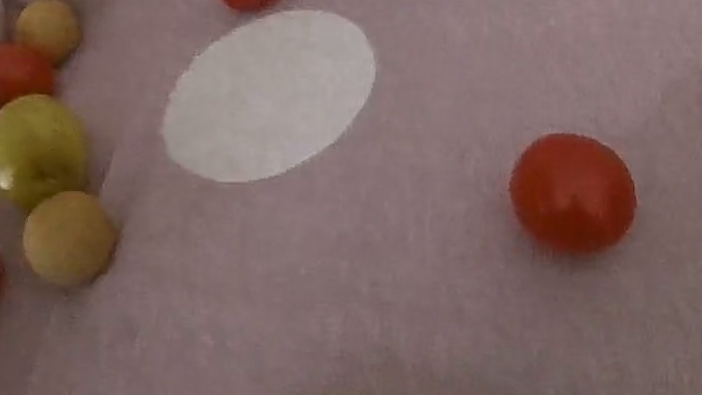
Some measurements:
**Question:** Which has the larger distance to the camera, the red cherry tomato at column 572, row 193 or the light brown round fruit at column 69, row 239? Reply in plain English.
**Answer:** Between the red cherry tomato at column 572, row 193 and the light brown round fruit at column 69, row 239, the more distant from the lens is the light brown round fruit.

